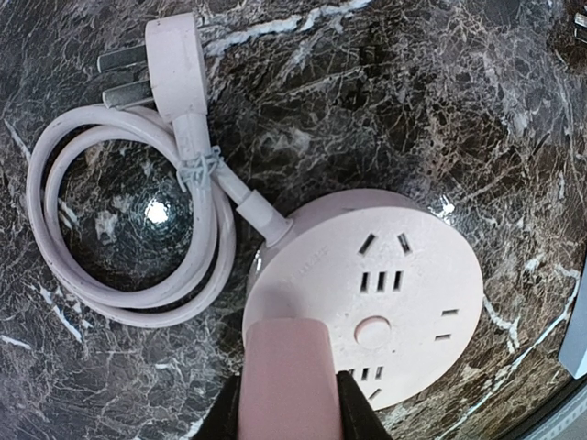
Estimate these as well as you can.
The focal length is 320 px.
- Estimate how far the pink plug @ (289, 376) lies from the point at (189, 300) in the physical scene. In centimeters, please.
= 7.8
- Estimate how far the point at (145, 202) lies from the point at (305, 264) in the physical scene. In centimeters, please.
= 7.4
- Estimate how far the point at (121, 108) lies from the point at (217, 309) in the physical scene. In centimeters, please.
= 9.7
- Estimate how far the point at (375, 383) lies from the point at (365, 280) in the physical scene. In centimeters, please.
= 5.4
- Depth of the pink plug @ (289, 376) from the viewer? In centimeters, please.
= 7.5
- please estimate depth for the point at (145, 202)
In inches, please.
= 4.9
